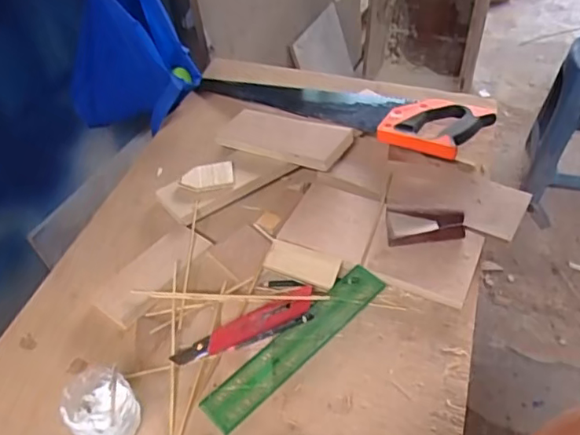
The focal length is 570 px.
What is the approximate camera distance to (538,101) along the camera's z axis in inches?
96.30

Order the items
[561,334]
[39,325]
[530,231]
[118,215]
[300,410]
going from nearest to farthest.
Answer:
[300,410], [39,325], [118,215], [561,334], [530,231]

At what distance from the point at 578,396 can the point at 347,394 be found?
42.23 inches

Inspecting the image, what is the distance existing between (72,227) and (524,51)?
2.26m

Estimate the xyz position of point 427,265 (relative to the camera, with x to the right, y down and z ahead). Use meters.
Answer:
(0.170, 0.059, 0.701)

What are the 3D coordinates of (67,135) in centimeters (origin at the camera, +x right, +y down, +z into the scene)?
(-42.7, -15.8, 109.2)

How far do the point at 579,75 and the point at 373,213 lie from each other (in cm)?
118.0

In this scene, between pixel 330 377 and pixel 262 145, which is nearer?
pixel 330 377

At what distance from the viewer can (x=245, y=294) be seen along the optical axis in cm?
68.1

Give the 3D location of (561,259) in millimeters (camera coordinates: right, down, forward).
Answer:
(831, 129, 1738)

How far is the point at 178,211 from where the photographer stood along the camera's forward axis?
771 millimetres

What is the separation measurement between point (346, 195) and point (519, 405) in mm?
906

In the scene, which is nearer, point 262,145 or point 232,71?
point 262,145

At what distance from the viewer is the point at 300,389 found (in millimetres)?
608

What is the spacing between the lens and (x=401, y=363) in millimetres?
631

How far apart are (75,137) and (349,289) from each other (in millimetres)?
687

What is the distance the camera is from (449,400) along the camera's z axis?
1.972 feet

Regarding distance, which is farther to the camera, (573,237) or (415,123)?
(573,237)

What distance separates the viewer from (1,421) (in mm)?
593

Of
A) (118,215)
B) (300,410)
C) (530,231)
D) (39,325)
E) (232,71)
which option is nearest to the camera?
(300,410)

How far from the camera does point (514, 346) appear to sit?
148.6 centimetres

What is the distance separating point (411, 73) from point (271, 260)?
1.99 metres

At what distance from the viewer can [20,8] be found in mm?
928
